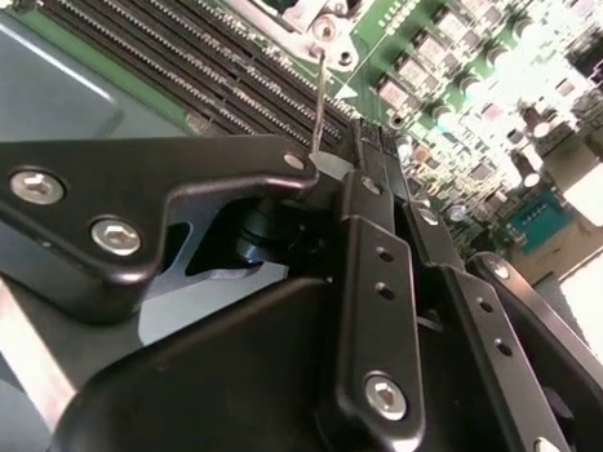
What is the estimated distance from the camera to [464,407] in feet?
0.27

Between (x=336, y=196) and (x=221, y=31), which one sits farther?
(x=221, y=31)

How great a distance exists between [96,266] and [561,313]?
7.08 inches

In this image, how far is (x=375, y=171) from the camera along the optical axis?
0.15 m

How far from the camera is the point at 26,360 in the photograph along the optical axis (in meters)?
0.07

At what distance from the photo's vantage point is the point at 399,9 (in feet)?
0.60

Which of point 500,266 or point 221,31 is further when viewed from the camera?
point 221,31

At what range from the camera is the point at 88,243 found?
7.3 centimetres

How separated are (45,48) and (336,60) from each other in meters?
0.11

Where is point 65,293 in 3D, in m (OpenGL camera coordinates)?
(-0.033, -0.010, -0.072)

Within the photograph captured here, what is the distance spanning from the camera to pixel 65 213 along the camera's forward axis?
2.95 inches

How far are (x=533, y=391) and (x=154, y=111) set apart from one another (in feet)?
0.59

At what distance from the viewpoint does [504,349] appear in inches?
3.63

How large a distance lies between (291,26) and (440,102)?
0.07m

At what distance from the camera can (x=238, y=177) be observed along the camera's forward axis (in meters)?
0.10

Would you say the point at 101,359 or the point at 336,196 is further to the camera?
the point at 336,196

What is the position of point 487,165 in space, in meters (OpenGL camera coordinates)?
(0.080, 0.026, -0.217)

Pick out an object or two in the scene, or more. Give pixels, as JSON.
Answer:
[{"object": "thin upright wire lever", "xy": [322, 96]}]
